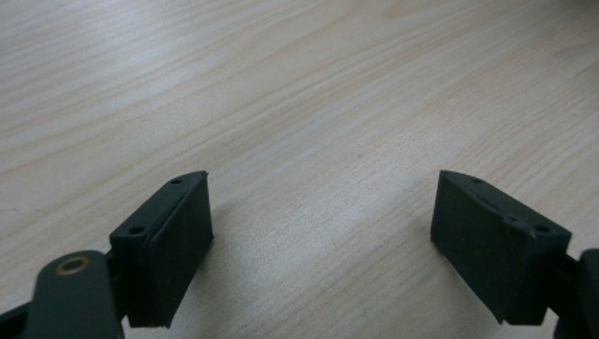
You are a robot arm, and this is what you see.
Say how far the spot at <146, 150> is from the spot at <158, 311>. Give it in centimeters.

7.6

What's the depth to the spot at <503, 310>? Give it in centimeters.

6.4

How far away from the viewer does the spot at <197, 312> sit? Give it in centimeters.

9.3

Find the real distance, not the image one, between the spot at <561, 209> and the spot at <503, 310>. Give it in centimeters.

7.3

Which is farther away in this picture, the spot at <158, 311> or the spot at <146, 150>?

spot at <146, 150>

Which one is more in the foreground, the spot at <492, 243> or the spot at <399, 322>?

spot at <492, 243>

